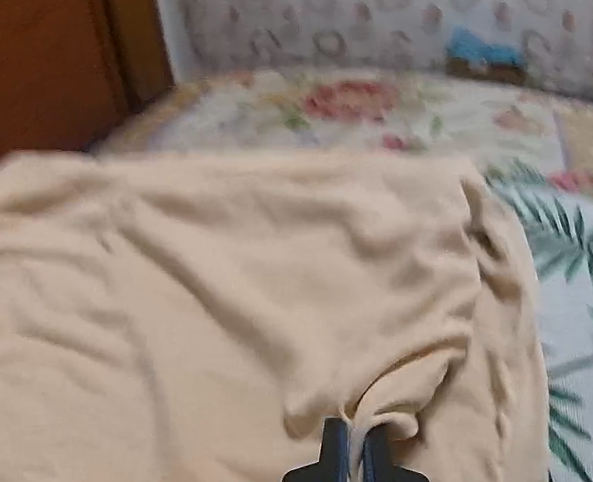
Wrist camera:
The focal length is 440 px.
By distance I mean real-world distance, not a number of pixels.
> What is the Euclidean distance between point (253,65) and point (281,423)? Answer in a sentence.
Measured point to point, point (253,65) and point (281,423) are 2125mm apart.
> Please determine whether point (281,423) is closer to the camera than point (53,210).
Yes.
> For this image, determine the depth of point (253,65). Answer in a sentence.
Measured from the camera, point (253,65) is 2040mm away.
